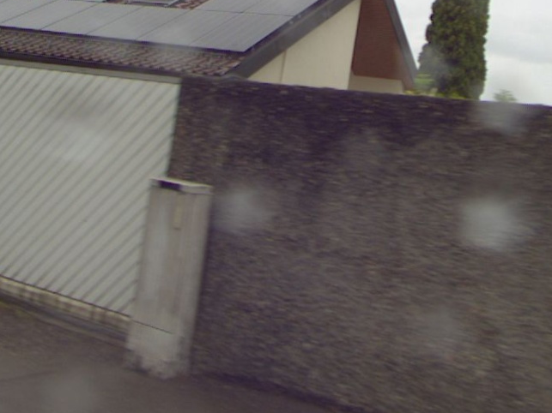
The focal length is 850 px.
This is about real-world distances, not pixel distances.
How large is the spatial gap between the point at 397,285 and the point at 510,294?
2.04 feet

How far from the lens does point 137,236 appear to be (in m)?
6.05

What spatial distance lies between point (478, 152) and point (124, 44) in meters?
11.3

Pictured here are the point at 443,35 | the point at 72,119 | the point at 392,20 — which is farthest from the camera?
the point at 392,20

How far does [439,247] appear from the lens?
4509 millimetres

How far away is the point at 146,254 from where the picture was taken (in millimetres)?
5644

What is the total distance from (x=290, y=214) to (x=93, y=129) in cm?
208

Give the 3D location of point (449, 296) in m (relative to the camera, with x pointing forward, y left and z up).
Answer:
(4.48, -0.91, -0.45)

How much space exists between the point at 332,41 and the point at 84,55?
5366 mm

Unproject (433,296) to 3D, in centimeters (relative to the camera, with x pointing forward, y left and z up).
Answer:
(448, -83, -45)

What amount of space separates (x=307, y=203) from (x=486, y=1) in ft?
36.2

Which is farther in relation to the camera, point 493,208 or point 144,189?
point 144,189

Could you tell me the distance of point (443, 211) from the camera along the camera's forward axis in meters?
4.54

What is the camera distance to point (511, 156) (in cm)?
434

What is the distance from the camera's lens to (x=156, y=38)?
48.6ft

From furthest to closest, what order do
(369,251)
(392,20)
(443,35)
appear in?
(392,20)
(443,35)
(369,251)

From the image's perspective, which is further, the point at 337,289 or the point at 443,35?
the point at 443,35

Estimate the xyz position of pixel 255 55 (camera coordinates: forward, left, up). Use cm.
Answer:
(1383, 34, 241)

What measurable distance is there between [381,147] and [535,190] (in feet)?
2.90

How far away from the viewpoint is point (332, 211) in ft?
16.0

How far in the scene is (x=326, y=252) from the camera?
4857 mm

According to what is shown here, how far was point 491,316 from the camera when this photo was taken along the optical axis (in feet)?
14.2

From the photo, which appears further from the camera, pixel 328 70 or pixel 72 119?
pixel 328 70
